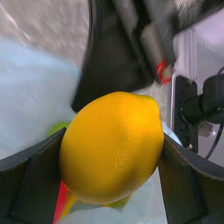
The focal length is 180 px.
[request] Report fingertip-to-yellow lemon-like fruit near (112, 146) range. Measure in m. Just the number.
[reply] 0.048
